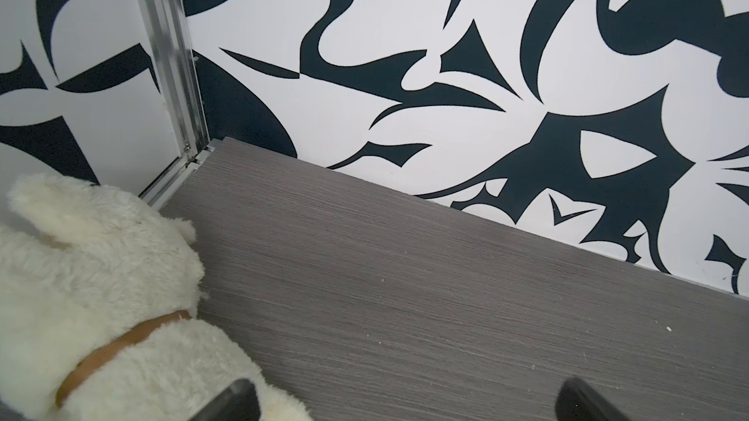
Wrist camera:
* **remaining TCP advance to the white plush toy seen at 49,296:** 3.5 in
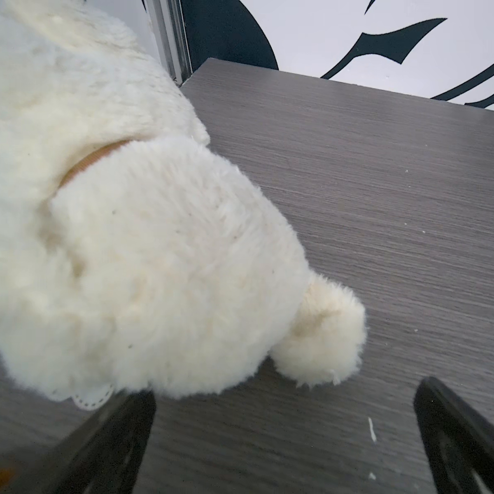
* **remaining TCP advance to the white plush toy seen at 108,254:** 0.4 in
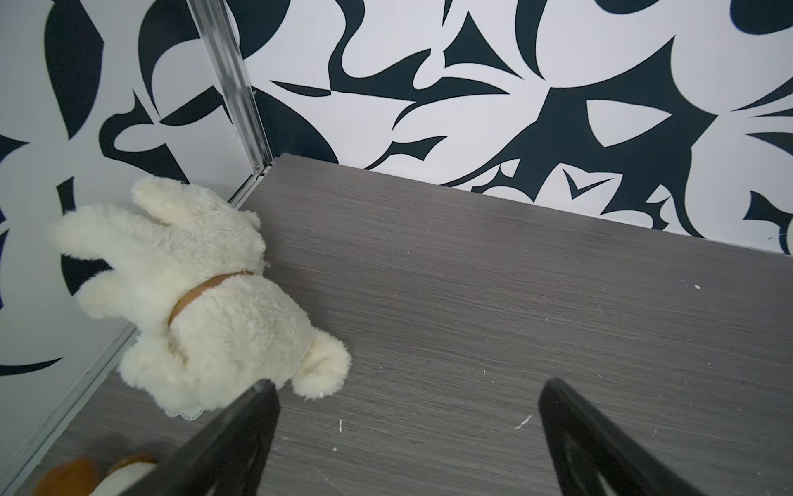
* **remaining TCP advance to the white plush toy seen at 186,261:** 6.2 in
